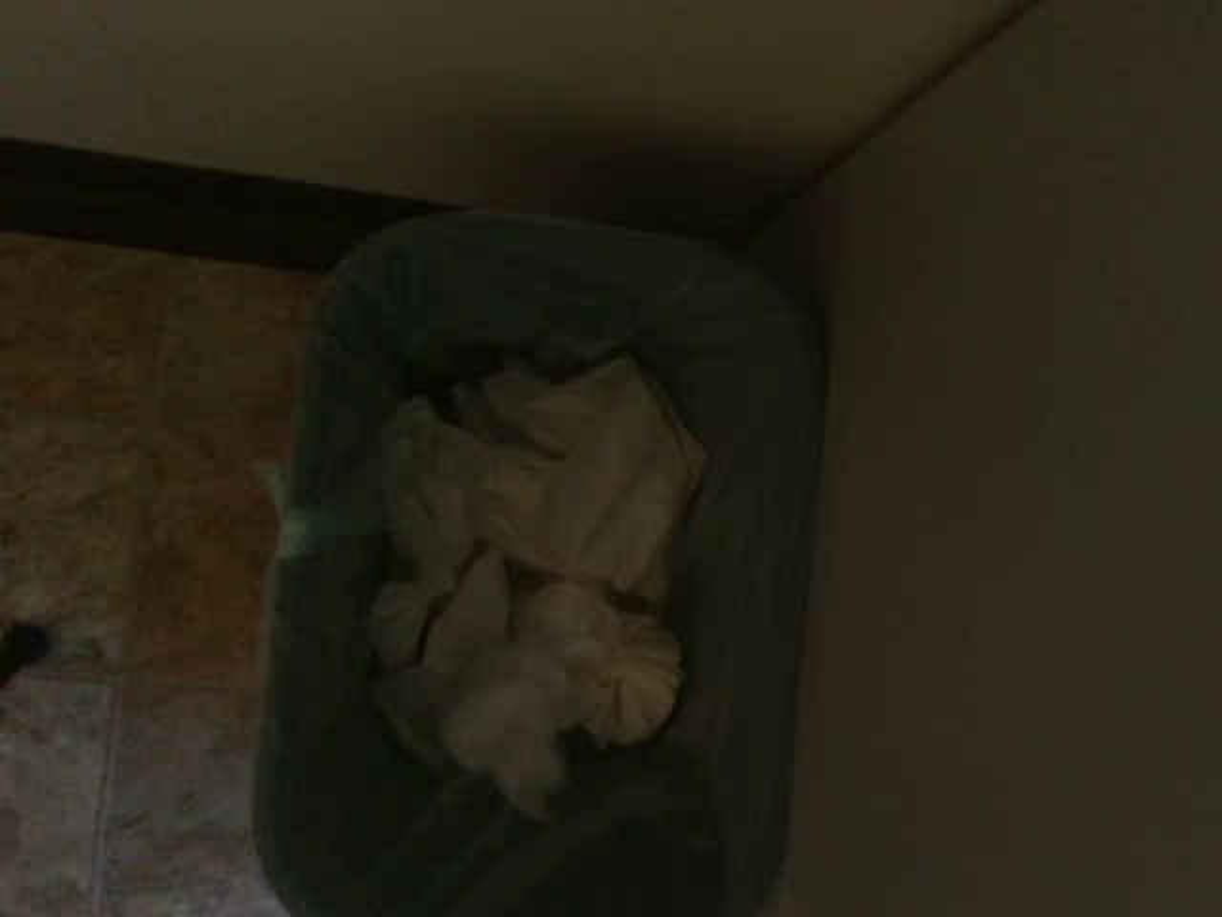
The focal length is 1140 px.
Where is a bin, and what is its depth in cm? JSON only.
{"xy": [669, 830], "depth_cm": 67.9}
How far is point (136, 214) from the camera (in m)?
0.93
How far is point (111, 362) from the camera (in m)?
0.96
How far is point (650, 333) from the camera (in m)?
0.73
